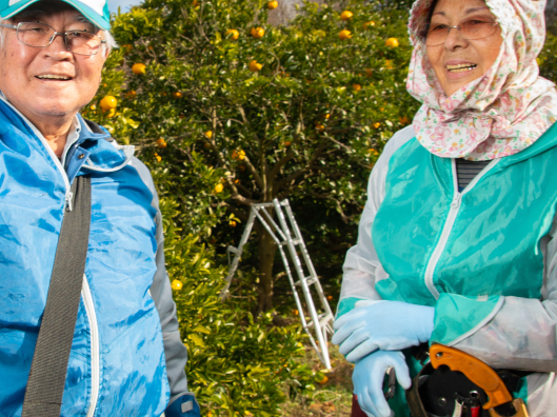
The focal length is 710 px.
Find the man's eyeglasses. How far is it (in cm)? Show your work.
Position in the image: (48, 35)
Endpoints: (1, 24), (104, 42)
Size in the image = sqrt((104 - 1)**2 + (42 - 24)**2) = 105 px
True size ~ 18.8 cm
Distance = focal length * true size / size in the image = 710 * 18.8 / 105 = 127.1 cm
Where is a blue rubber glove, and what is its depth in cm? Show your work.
Position in the image: (382, 328)
Endpoints: (333, 338), (434, 317)
Size in the image = sqrt((434 - 333)**2 + (338 - 317)**2) = 103 px
True size ~ 18.2 cm
Distance = focal length * true size / size in the image = 710 * 18.2 / 103 = 125.5 cm
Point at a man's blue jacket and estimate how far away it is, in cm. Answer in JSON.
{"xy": [15, 288], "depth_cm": 108.0}
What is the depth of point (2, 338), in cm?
106.9
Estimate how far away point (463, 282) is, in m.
1.176
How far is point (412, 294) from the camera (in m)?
1.258
